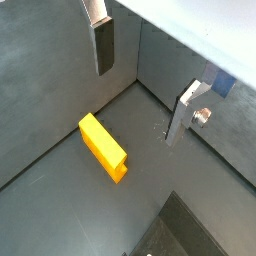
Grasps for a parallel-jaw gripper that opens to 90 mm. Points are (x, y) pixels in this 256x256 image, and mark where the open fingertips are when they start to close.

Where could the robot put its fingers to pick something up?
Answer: [[88, 167], [117, 135]]

